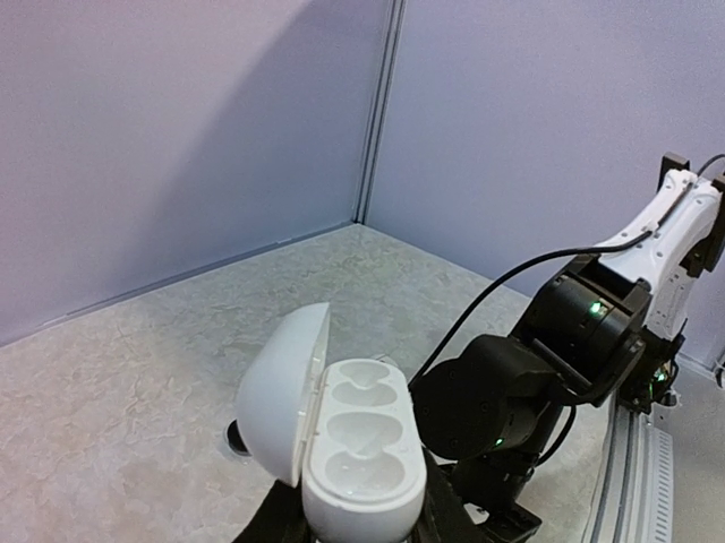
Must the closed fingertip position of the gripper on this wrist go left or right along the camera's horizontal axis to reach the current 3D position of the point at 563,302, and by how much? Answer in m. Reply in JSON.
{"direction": "right", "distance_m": 0.134}

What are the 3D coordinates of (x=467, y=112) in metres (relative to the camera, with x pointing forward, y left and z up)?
(0.831, -0.253, 0.361)

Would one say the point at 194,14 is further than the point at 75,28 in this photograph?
Yes

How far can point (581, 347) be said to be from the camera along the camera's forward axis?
21.1cm

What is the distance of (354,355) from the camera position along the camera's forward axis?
1.766 feet

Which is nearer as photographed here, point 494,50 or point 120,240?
point 120,240

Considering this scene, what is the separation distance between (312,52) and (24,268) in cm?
65.8

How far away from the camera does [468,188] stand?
2.898ft

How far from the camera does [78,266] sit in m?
0.488

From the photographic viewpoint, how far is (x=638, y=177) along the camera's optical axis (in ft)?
2.096

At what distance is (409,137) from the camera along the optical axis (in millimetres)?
942

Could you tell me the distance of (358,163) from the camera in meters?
0.997

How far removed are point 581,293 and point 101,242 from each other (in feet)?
2.039

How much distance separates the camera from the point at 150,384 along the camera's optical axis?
1.353 feet

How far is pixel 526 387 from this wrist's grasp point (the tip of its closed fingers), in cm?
12.8

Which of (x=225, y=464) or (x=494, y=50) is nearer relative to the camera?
(x=225, y=464)

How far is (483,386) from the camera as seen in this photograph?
186mm

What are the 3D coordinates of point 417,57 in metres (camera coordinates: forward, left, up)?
(0.861, -0.145, 0.524)

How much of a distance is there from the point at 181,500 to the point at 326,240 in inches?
26.14

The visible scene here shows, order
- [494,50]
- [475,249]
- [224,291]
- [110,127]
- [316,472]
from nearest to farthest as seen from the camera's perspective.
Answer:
[316,472] < [110,127] < [224,291] < [494,50] < [475,249]

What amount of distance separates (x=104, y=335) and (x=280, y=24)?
612mm

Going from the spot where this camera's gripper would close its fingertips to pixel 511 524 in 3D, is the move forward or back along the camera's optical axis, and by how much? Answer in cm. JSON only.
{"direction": "forward", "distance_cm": 13.1}

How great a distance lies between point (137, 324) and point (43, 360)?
156 millimetres

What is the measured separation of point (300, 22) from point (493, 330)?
2.270 ft

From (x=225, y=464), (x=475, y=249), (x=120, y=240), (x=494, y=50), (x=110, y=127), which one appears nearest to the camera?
(x=225, y=464)

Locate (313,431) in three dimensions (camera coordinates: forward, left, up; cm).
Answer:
(7.4, 1.0, -3.4)

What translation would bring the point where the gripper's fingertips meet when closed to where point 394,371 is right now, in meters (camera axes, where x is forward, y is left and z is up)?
(0.004, -0.009, 0.026)
